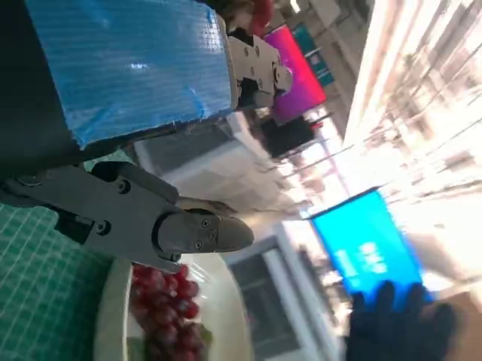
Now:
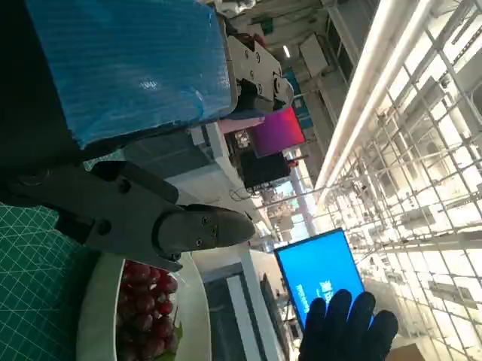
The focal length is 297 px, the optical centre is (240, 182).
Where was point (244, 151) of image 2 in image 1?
[265, 120]
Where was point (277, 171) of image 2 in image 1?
[302, 135]
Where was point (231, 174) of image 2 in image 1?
[254, 147]
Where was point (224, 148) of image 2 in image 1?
[242, 122]
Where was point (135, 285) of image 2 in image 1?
[152, 296]
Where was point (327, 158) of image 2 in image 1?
[352, 113]
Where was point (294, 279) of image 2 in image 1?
[335, 244]
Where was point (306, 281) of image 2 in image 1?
[347, 246]
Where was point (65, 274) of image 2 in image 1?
[73, 298]
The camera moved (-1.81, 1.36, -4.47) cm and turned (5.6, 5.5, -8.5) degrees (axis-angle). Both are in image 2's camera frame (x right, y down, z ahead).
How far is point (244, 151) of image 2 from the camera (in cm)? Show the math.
In image 1: (265, 120)
Lens distortion: small
Corrected for the turn = (265, 120) rotated by (-5.6, -5.5, 8.5) degrees = (243, 152)
Parallax in x = 243 - 244 = -1 px, too small to triangulate
Depth by eye: about 228.3 cm
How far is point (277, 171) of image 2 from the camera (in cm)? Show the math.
In image 1: (302, 135)
Lens distortion: small
Corrected for the turn = (302, 135) rotated by (-5.6, -5.5, 8.5) degrees = (276, 172)
Parallax in x = 276 - 277 = -1 px, too small to triangulate
Depth by eye: about 223.1 cm
